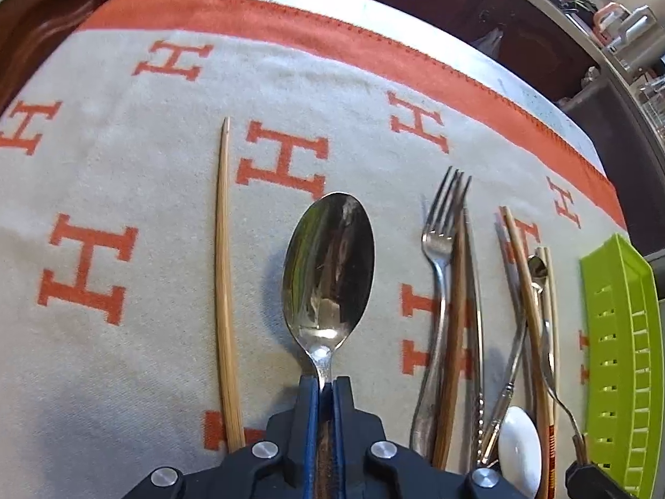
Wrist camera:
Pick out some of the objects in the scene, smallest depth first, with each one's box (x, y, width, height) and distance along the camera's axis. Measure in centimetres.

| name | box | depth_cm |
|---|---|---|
| wooden chopstick | [432, 213, 36, 257] | 15.6 |
| metal fork | [410, 167, 61, 291] | 17.6 |

